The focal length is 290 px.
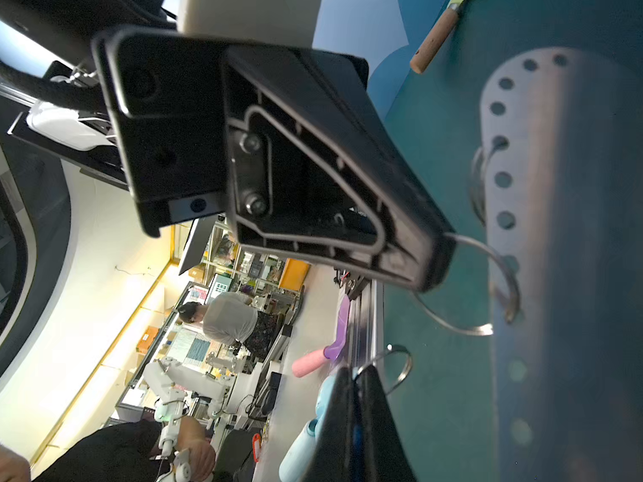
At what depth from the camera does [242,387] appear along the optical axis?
3.250 ft

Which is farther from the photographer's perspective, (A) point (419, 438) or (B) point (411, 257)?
(A) point (419, 438)

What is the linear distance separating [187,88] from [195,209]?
0.135 ft

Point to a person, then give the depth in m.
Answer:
(230, 320), 2.845 m

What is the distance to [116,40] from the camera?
7.2 centimetres

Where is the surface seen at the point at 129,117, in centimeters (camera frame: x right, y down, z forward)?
(-5.4, -3.3, 8.6)

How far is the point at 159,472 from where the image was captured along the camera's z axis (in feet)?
2.864

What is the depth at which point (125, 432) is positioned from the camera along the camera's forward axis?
3.170 ft

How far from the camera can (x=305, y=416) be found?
1.451 feet

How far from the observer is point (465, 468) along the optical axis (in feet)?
0.479

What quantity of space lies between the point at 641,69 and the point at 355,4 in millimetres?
532

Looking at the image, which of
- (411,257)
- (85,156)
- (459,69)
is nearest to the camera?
(411,257)

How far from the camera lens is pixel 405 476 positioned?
0.060 metres

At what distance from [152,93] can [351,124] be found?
5.6cm

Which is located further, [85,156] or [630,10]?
[85,156]

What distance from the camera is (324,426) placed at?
0.072 metres

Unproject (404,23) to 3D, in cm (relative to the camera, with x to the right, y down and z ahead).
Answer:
(16.1, -39.2, 50.2)

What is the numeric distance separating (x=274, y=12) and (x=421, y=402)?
0.219m
